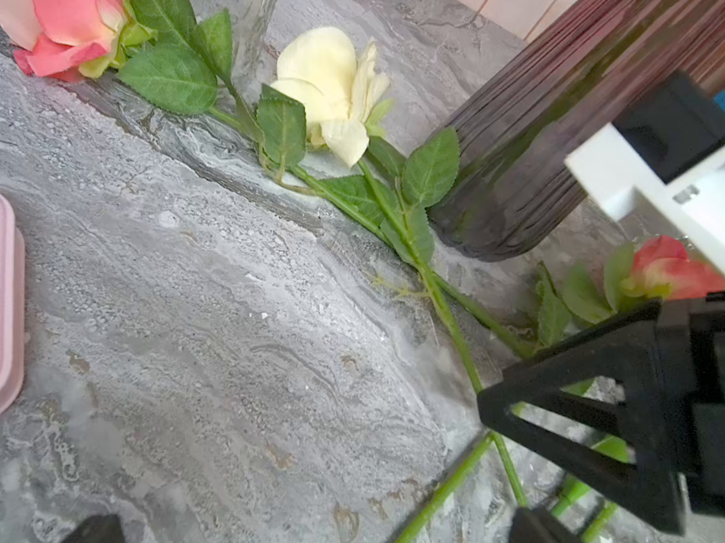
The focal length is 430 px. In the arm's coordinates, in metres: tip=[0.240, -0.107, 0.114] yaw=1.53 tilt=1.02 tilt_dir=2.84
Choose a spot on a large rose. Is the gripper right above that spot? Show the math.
Large rose: at (57, 3)
Going straight down, the gripper lands at: (219, 529)
Offset right in the image ≈ -0.104 m
Offset up in the image ≈ 0.195 m
Image right, in the arm's axes = (cos(yaw), sin(yaw)) = (cos(1.53), sin(1.53)) = (0.041, 0.999)
Image up, in the arm's axes = (-sin(yaw), cos(yaw)) = (-0.999, 0.041)
Move = offset right * image right + offset up * image up = -0.104 * (0.041, 0.999) + 0.195 * (-0.999, 0.041) = (-0.199, -0.096) m
Goal = tip + move = (0.240, -0.107) + (-0.199, -0.096) = (0.041, -0.203) m
Distance to move = sqrt((-0.199)^2 + (-0.096)^2) = 0.221 m
Lined up (within 0.02 m)? 0.221 >= 0.02, so no
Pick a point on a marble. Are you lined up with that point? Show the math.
Marble: at (243, 404)
Going straight down, the gripper lands at: (219, 529)
Offset right in the image ≈ 0.006 m
Offset up in the image ≈ 0.049 m
Image right, in the arm's axes = (cos(yaw), sin(yaw)) = (cos(1.53), sin(1.53)) = (0.041, 0.999)
Image up, in the arm's axes = (-sin(yaw), cos(yaw)) = (-0.999, 0.041)
Move = offset right * image right + offset up * image up = 0.006 * (0.041, 0.999) + 0.049 * (-0.999, 0.041) = (-0.049, 0.008) m
Goal = tip + move = (0.240, -0.107) + (-0.049, 0.008) = (0.191, -0.099) m
Distance to move = sqrt((-0.049)^2 + 0.008^2) = 0.050 m
Lined up (within 0.02 m)? 0.050 >= 0.02, so no
